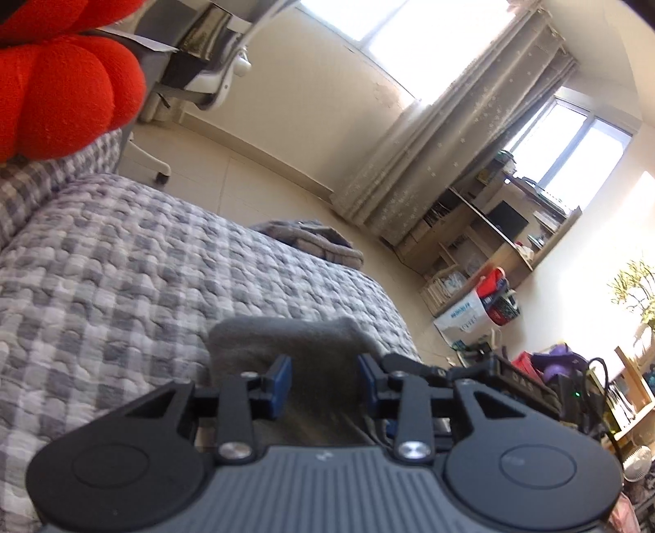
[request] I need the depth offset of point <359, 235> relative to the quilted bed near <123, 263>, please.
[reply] About 6.5 feet
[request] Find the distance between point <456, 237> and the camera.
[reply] About 7.7 feet
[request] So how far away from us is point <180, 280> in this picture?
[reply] About 0.8 feet
